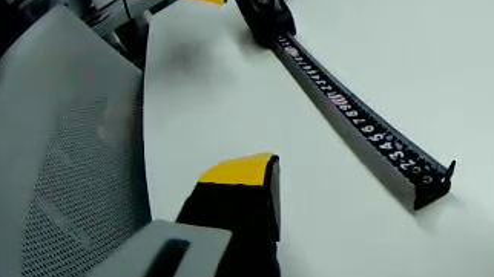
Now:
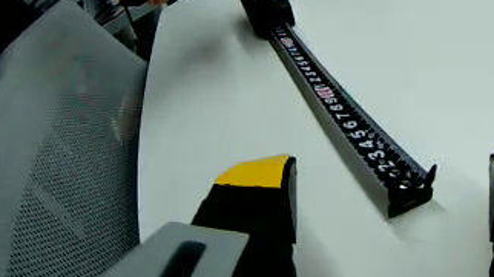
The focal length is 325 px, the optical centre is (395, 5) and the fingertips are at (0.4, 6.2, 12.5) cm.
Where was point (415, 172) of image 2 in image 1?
[434, 168]
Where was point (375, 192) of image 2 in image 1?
[398, 188]
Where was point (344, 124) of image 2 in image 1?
[362, 129]
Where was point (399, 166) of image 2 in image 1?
[419, 163]
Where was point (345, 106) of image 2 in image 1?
[360, 112]
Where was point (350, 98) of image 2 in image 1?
[364, 104]
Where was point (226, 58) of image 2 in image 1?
[226, 66]
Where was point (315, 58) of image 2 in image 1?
[322, 67]
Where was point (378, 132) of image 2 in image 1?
[395, 134]
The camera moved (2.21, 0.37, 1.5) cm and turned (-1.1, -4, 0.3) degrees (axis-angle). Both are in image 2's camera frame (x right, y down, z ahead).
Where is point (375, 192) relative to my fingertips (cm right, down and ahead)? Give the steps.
In image 1: (398, 188)
Lens distortion: large, but it mostly cancels out here
Corrected for the turn = (398, 188) rotated by (1.1, 4, -0.3) degrees = (422, 180)
Shift in x = 422 − 375 = 47 px
Pixels from centre = 422 − 395 = 27 px
Depth = (focal length × move right − pixels from centre × move ahead) / shift = (325 × 2.21 − 27 × 1.5) / 47 = (718.25 − 40.5) / 47 = 677.75 / 47 = 14.4 cm
Right of the camera ≈ -1.0 cm
Down from the camera ≈ 9.5 cm
Offset = (right, down, depth) − fingertips = (-1.0, 9.5, 14.4) − (0.4, 6.2, 12.5) = (-1.4, 3.3, 1.9) cm
Between the fingers? no
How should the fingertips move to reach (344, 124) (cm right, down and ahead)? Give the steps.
In image 1: (362, 129)
Lens distortion: small
Corrected for the turn = (362, 129) rotated by (1.1, 4, -0.3) degrees = (386, 121)
Shift in x = 386 − 344 = 42 px
Pixels from centre = 386 − 395 = -9 px
Depth = (focal length × move right − pixels from centre × move ahead) / shift = (325 × 2.21 − (-9) × 1.5) / 42 = (718.25 − (-13.5)) / 42 = 731.75 / 42 = 17.4 cm
Right of the camera ≈ -2.9 cm
Down from the camera ≈ 6.8 cm
Offset = (right, down, depth) − fingertips = (-2.9, 6.8, 17.4) − (0.4, 6.2, 12.5) = (-3.3, 0.6, 4.9) cm
Between the fingers? no
